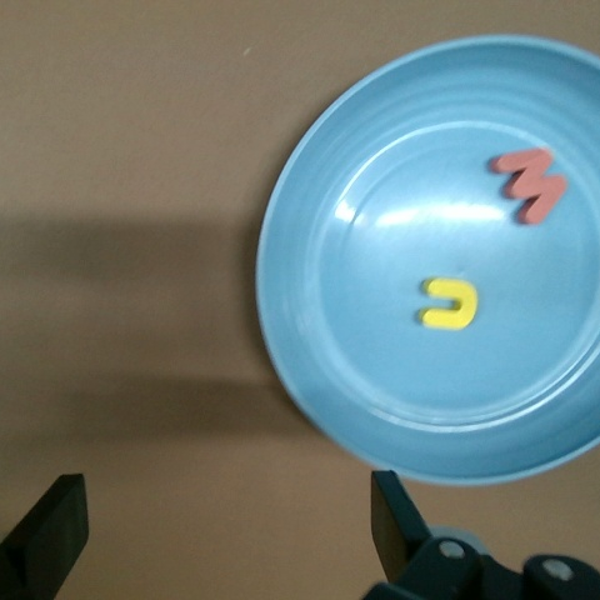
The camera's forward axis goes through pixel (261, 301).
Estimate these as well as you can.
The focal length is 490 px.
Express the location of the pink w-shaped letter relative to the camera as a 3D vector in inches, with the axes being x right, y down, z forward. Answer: (4.8, -2.1, 8.6)
